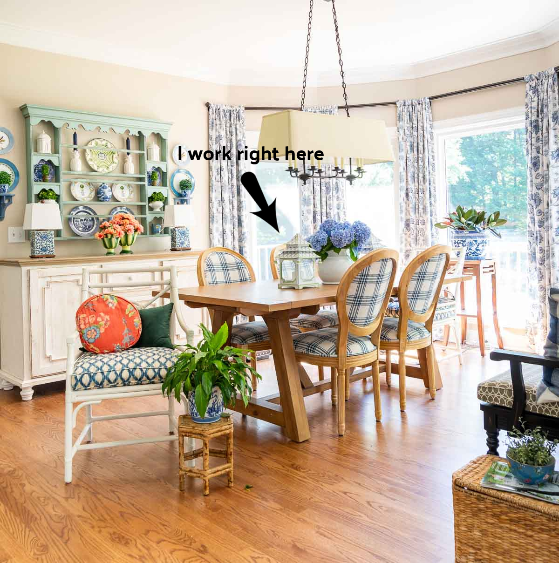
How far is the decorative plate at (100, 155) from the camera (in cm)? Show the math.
Edges: (101, 138), (101, 173)
True size ≈ 29.4 cm
Size in pixels = 173 - 138 = 35 px
Focal length ≈ 560 px
Depth = focal length * true size / size in pixels = 560 * 29.4 / 35 = 470.4 cm
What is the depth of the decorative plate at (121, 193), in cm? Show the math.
Edges: (112, 192), (133, 192)
True size ≈ 19.0 cm
Size in pixels = 133 - 112 = 21 px
Depth = focal length * true size / size in pixels = 560 * 19.0 / 21 = 506.7 cm
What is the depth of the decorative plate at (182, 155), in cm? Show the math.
Edges: (180, 145), (180, 165)
True size ≈ 19.4 cm
Size in pixels = 165 - 145 = 20 px
Depth = focal length * true size / size in pixels = 560 * 19.4 / 20 = 543.2 cm
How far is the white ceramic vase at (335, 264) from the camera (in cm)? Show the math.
Edges: (332, 251), (332, 284)
True size ≈ 21.6 cm
Size in pixels = 284 - 251 = 33 px
Depth = focal length * true size / size in pixels = 560 * 21.6 / 33 = 366.5 cm
